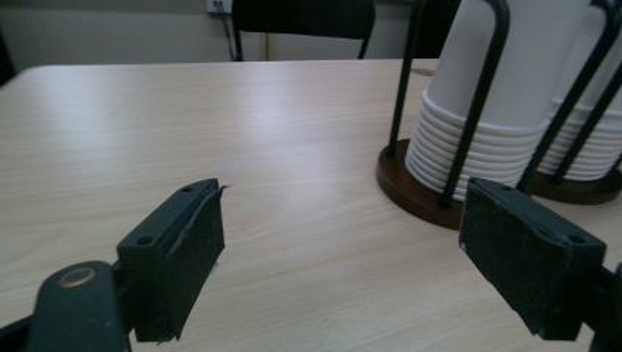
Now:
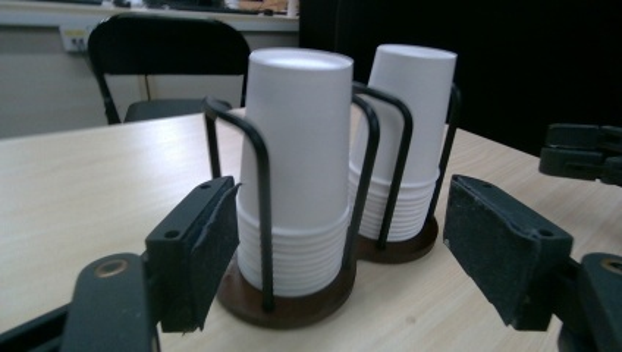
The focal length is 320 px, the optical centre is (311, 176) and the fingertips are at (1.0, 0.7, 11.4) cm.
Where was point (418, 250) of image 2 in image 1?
[600, 193]
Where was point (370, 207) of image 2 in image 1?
[558, 136]
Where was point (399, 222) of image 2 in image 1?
[587, 157]
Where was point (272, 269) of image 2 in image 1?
[461, 167]
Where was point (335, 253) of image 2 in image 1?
[519, 166]
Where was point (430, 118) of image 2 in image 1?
out of view
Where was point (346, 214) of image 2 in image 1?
[546, 125]
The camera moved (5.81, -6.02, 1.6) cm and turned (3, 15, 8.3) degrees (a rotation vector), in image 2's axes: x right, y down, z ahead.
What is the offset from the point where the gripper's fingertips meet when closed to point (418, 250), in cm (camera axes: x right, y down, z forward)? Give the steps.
Match in image 1: (600, 193)
Lens distortion: small
With the camera's turn undone = (600, 193) rotated by (-3, -15, -8.3) degrees = (476, 176)
Disparity in y = 176 - 250 = -74 px
Pixels from centre = 176 - 176 = 0 px
Depth = (focal length × move down - pixels from centre × move ahead) / disparity = (320 × (-6.02) - 0 × 1.6) / (-74) = (-1926.4 - 0) / (-74) = -1926.4 / (-74) = 26.0 cm
Right of the camera = (x - centre x) × depth / focal length = (418 - 311) × 26.0 / 320 = 8.7 cm
Down from the camera = (y - centre y) × depth / focal length = (250 - 176) × 26.0 / 320 = 6.0 cm
From the fingertips = (right, down, depth) - fingertips = (8.7, 6.0, 26.0) - (1.0, 0.7, 11.4) = (7.7, 5.3, 14.6) cm
Between the fingers? no
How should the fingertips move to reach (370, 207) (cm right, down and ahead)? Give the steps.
Match in image 1: (558, 136)
Lens distortion: small
With the camera's turn undone = (558, 136) rotated by (-3, -15, -8.3) degrees = (438, 133)
Disparity in y = 133 - 207 = -74 px
Pixels from centre = 133 - 176 = -43 px
Depth = (focal length × move down - pixels from centre × move ahead) / disparity = (320 × (-6.02) - (-43) × 1.6) / (-74) = (-1926.4 - (-68.8)) / (-74) = -1857.6 / (-74) = 25.1 cm
Right of the camera = (x - centre x) × depth / focal length = (370 - 311) × 25.1 / 320 = 4.6 cm
Down from the camera = (y - centre y) × depth / focal length = (207 - 176) × 25.1 / 320 = 2.4 cm
From the fingertips = (right, down, depth) - fingertips = (4.6, 2.4, 25.1) - (1.0, 0.7, 11.4) = (3.6, 1.7, 13.7) cm
Between the fingers? no
